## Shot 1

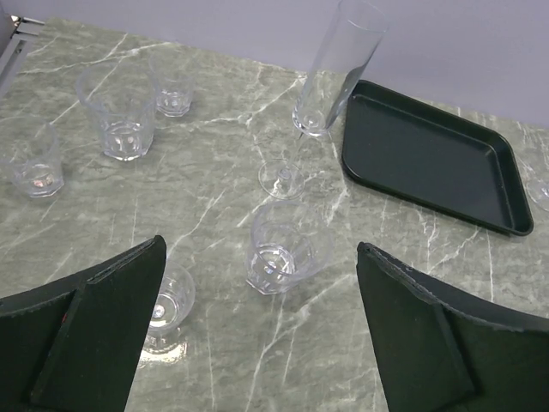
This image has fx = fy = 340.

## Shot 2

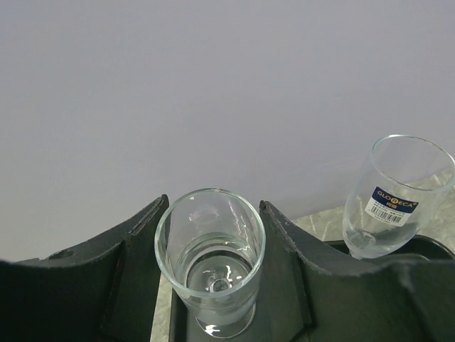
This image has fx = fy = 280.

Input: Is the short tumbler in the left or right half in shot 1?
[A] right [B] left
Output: B
